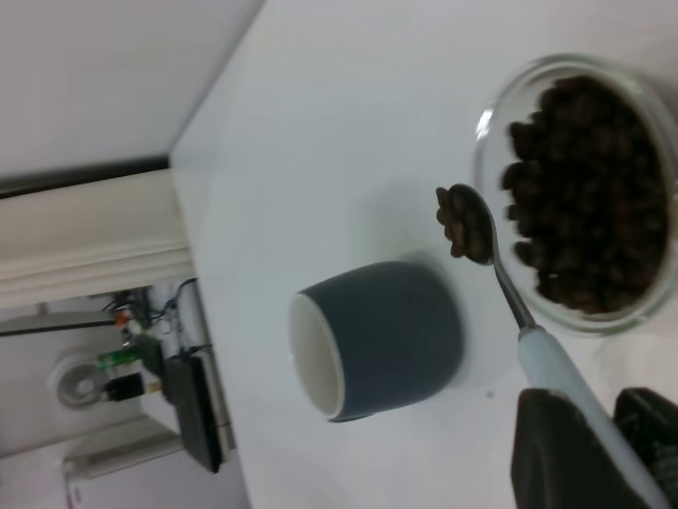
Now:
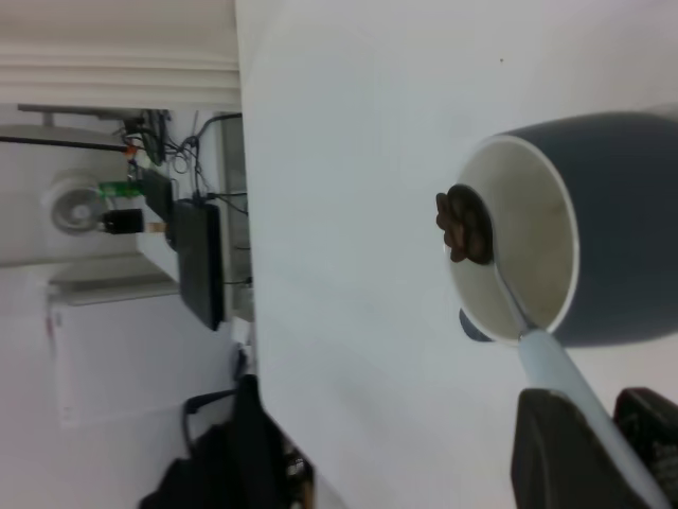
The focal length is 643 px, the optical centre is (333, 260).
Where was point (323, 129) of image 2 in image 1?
[251, 286]
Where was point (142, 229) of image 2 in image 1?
[143, 391]
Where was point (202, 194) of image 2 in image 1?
[186, 349]
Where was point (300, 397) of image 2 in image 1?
out of view
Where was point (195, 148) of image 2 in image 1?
[175, 310]
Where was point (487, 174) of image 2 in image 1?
[301, 316]
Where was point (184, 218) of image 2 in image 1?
[174, 374]
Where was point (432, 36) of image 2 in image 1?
[297, 217]
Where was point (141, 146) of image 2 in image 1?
[131, 316]
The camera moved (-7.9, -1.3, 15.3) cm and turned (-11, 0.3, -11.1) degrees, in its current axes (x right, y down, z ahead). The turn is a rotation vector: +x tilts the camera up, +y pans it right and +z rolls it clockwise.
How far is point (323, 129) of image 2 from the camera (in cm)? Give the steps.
Match in image 1: (251, 286)
Lens distortion: small
Without the rotation = (251, 286) rotated by (11, -0.3, 11.1) degrees = (255, 146)
Parallax in x = 255 - 323 = -68 px
Pixels from centre = 255 - 333 = -78 px
Depth = (focal length × move right - pixels from centre × move ahead) / parallax = (643 × (-7.9) - (-78) × 15.3) / (-68) = (-5079.7 - (-1193.4)) / (-68) = -3886.3 / (-68) = 57.2 cm
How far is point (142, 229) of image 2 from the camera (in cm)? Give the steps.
Match in image 1: (143, 391)
Lens distortion: small
Without the rotation = (143, 391) rotated by (11, -0.3, 11.1) degrees = (133, 228)
Parallax in x = 133 - 142 = -9 px, too small to triangulate
Depth by eye ≈ 233.4 cm
